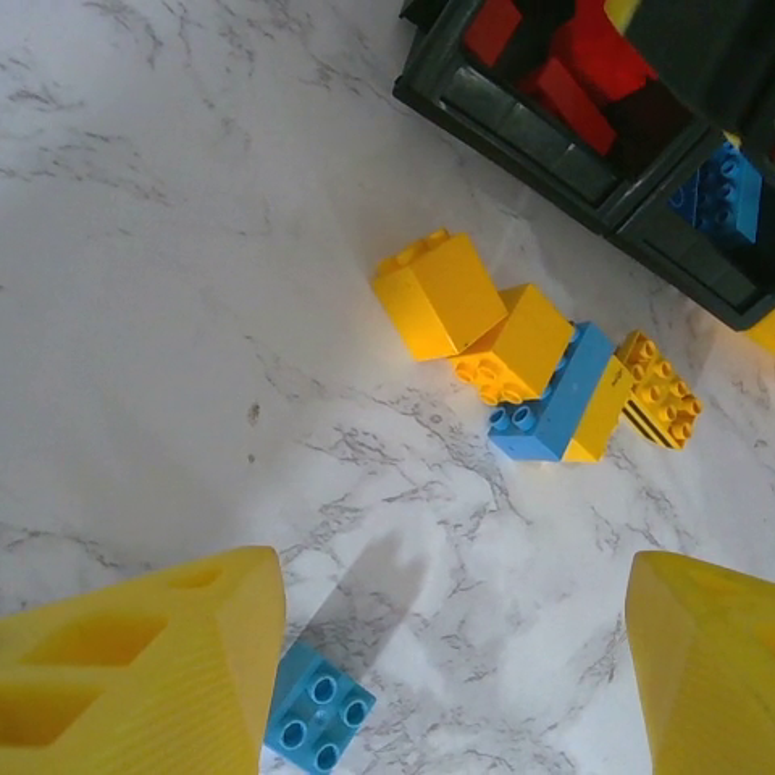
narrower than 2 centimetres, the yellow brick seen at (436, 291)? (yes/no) no
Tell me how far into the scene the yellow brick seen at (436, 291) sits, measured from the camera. The picture puts the yellow brick seen at (436, 291) at a depth of 23.9 centimetres.
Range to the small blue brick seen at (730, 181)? The camera depth at the small blue brick seen at (730, 181) is 36.6 centimetres.
